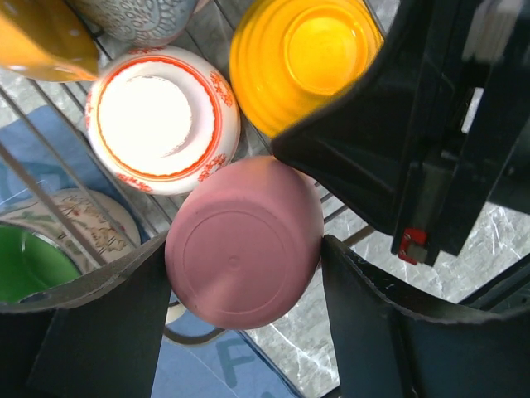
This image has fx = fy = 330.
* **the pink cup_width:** 5 centimeters.
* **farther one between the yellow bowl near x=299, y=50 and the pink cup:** The yellow bowl.
